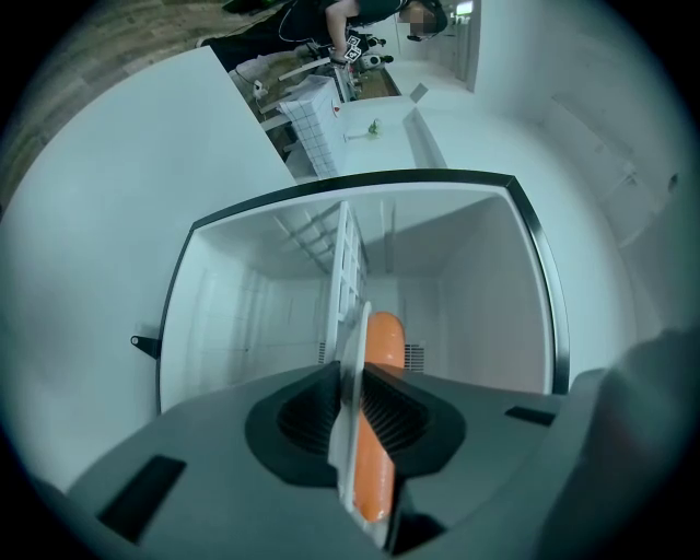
How far back from the lens is the point at (x=277, y=282)?
A: 54.9 centimetres
B: 37.8 centimetres
C: 18.0 centimetres
D: 26.1 centimetres
B
Of the point at (x=423, y=147) and the point at (x=362, y=258), which one is farther from the camera?
A: the point at (x=362, y=258)
B: the point at (x=423, y=147)
B
What's the z-distance of the point at (x=199, y=264) from the camera?
A: 12.7 centimetres
B: 21.3 centimetres
B
